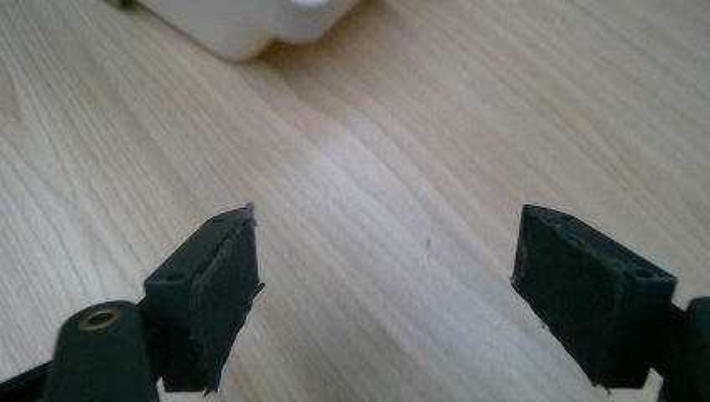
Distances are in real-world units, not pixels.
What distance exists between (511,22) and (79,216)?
0.274m

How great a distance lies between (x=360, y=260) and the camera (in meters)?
0.154

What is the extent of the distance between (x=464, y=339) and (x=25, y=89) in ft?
0.726

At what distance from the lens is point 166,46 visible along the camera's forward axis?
7.38 inches

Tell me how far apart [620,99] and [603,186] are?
76 mm

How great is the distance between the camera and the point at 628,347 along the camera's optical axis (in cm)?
6.6

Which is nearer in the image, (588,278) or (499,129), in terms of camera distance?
(588,278)

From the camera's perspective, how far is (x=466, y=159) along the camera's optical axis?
188 mm

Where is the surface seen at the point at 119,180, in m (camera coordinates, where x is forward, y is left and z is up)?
(0.152, 0.098, 0.009)

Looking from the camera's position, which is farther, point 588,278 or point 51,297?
point 51,297

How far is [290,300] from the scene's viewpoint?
0.142 metres

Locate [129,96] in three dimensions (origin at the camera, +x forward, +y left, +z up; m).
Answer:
(0.171, 0.106, 0.050)

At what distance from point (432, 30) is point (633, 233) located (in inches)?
6.38

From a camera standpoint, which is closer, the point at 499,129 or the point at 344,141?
the point at 344,141

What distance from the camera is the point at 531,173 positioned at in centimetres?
19.2

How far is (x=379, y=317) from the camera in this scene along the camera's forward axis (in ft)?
0.476

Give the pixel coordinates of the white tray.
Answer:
(253, 22)

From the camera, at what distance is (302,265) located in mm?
149
